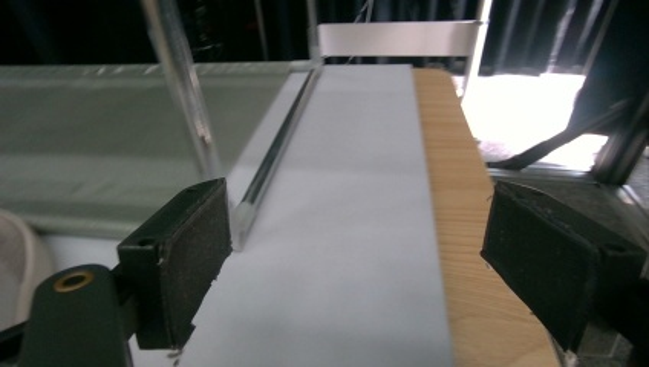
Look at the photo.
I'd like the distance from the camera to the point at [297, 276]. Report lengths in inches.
It's 6.2in away.
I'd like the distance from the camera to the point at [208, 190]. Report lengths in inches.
It's 3.4in away.
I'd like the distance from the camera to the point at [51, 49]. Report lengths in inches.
It's 50.5in away.
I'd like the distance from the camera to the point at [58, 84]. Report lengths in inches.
It's 15.4in away.
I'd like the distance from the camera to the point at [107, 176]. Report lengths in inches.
It's 8.9in away.
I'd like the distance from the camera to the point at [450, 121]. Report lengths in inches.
It's 10.9in away.
